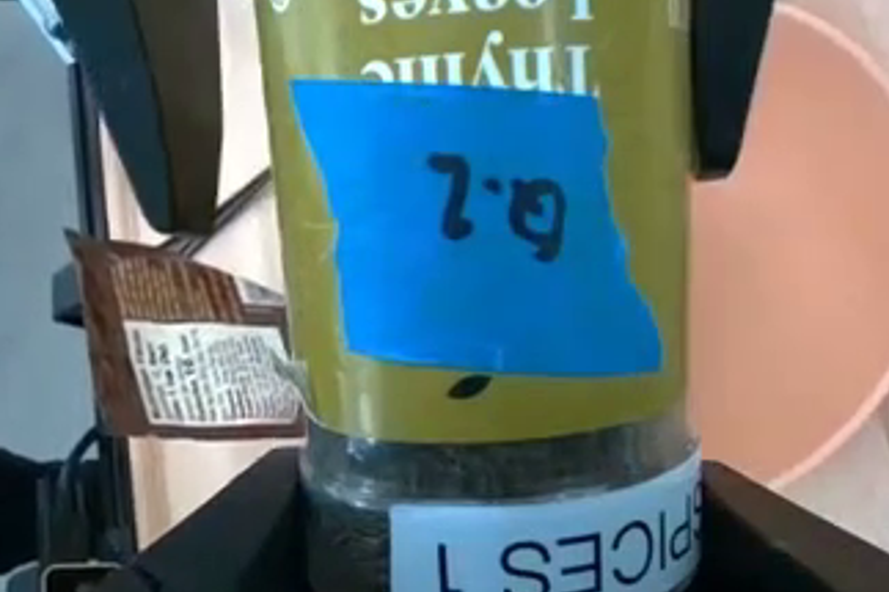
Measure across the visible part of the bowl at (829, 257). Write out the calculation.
Actual span ≈ 11.4 cm
Edge pixels: (810, 470), (823, 21)
Apparent span = √((823 − 810)² + (470 − 21)²) = 449 px
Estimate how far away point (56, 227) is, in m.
1.852
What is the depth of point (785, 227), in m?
0.276
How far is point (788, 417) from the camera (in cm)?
25.8
